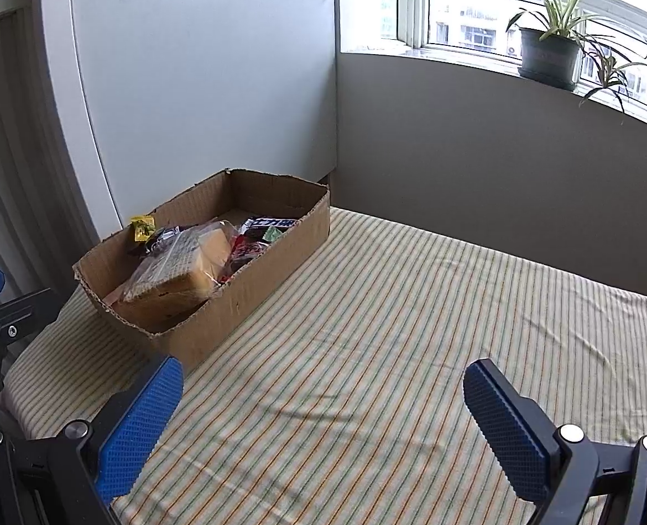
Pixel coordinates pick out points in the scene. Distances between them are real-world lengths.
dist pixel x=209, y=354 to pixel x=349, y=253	0.193 metres
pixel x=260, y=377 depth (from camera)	0.256 metres
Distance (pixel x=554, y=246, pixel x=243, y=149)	0.743 metres
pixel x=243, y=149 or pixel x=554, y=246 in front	Pixel x=243, y=149
